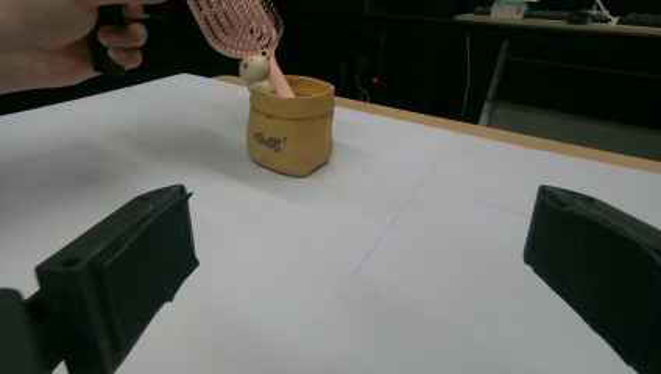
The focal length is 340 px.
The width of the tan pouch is 7.6 centimeters.
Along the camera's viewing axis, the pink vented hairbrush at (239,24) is 31.0 centimeters out.
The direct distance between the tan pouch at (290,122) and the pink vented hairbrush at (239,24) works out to 10.9 centimeters.
